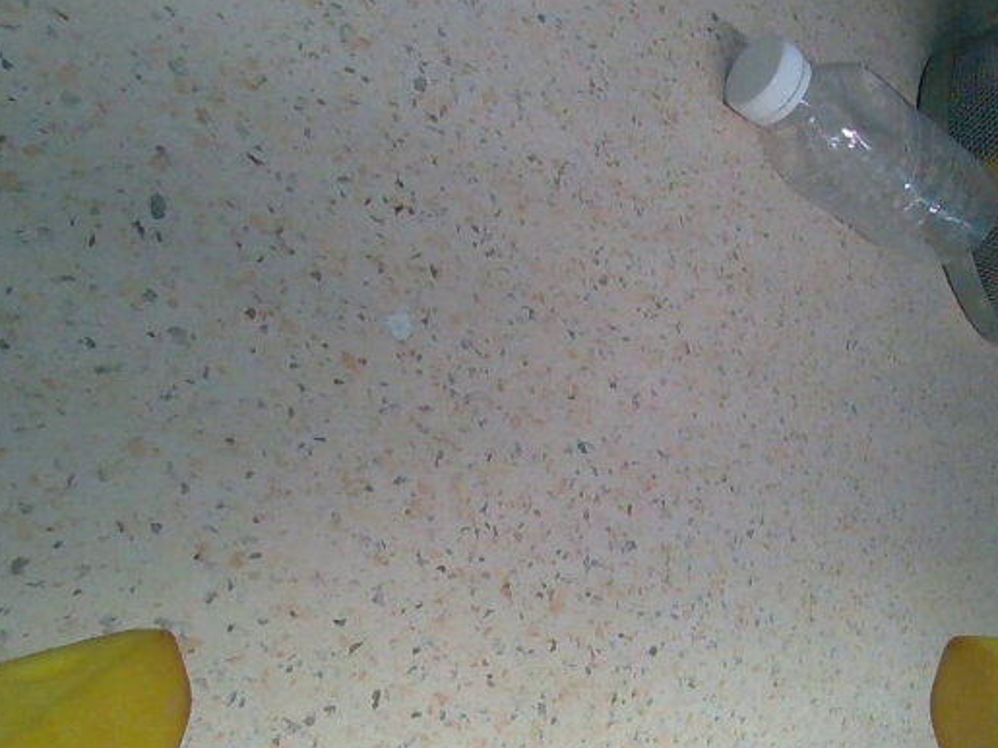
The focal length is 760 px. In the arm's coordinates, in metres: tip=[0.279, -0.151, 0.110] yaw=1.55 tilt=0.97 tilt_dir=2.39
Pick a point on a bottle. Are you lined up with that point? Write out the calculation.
Bottle: pixel (849, 146)
Where the gripper would land if lowered straight down: (243, 615)
Offset right in the picture ≈ 0.229 m
Offset up in the picture ≈ 0.183 m
Picture right, in the arm's axes = (cos(yaw), sin(yaw)) = (cos(1.55), sin(1.55)) = (0.021, 1.000)
Picture up, in the arm's axes = (-sin(yaw), cos(yaw)) = (-1.000, 0.021)
Move = offset right × picture right + offset up × picture up = 0.229 × (0.021, 1.000) + 0.183 × (-1.000, 0.021) = (-0.178, 0.233) m
Goal = tip + move = (0.279, -0.151) + (-0.178, 0.233) = (0.101, 0.082) m
Length of the move = √((-0.178)² + 0.233²) = 0.293 m
Lined up (within 0.02 m)? 0.293 ≥ 0.02, so no
